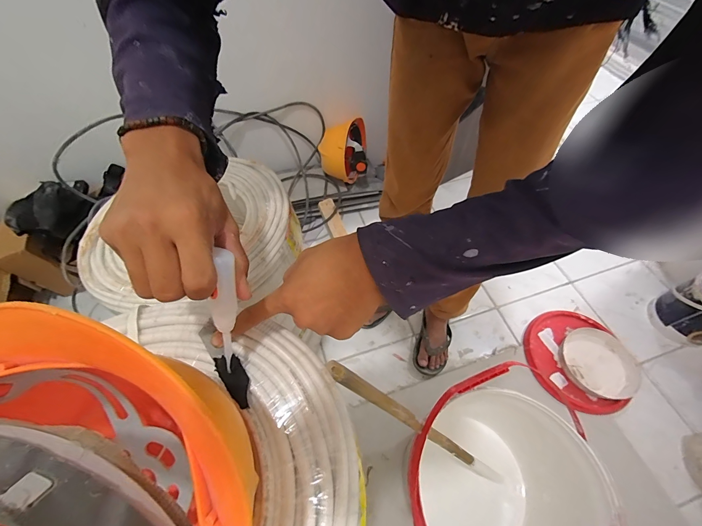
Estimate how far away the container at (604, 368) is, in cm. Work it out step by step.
Opposite edges: (560, 363), (638, 363)
Physical size ≈ 24.4 cm
Size in pixels = 638 - 560 = 78 px
Focal length ≈ 300 px
Distance = focal length × physical size / size in pixels = 300 × 24.4 / 78 = 93.8 cm
